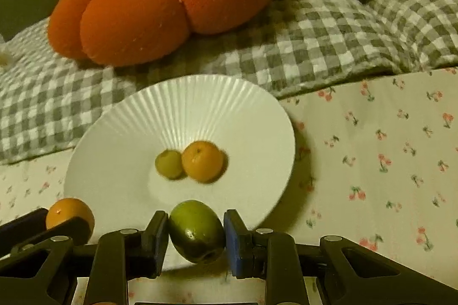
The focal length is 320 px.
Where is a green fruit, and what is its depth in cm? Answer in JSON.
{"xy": [195, 228], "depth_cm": 12.7}
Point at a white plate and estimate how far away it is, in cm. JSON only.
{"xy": [113, 175], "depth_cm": 29.4}
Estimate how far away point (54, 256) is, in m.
0.077
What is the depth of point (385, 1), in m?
0.370
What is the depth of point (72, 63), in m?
0.416
